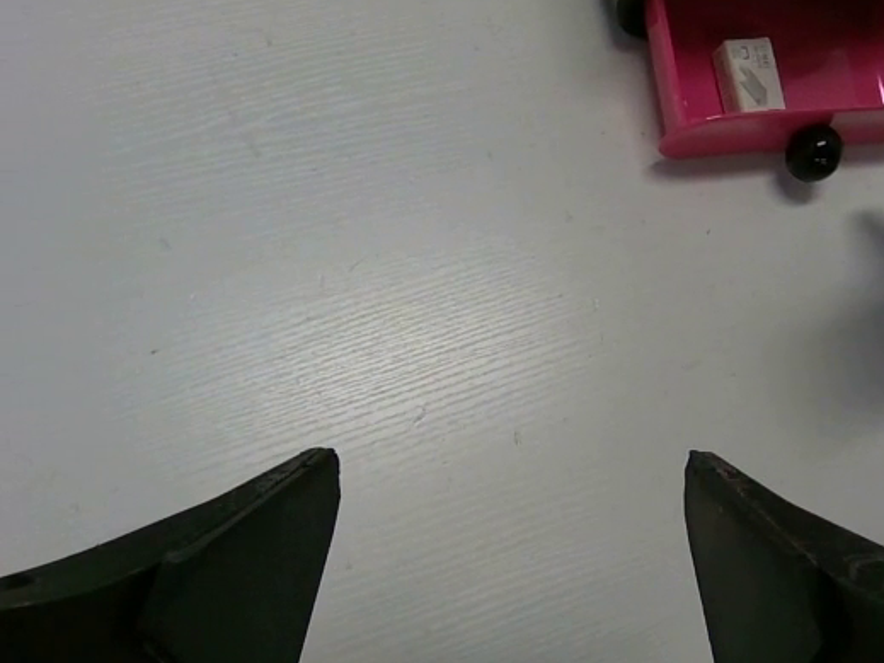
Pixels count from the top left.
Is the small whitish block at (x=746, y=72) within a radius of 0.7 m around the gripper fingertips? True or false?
true
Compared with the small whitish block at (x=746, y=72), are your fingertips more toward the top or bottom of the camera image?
bottom
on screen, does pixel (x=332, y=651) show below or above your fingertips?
below
